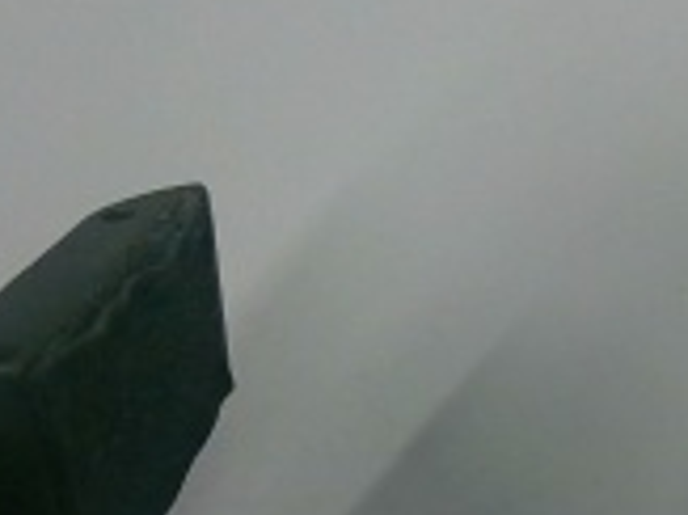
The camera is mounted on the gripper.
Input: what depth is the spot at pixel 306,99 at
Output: About 6.4 in.
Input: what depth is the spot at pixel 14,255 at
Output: About 6.4 in.
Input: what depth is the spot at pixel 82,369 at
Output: About 3.0 in.
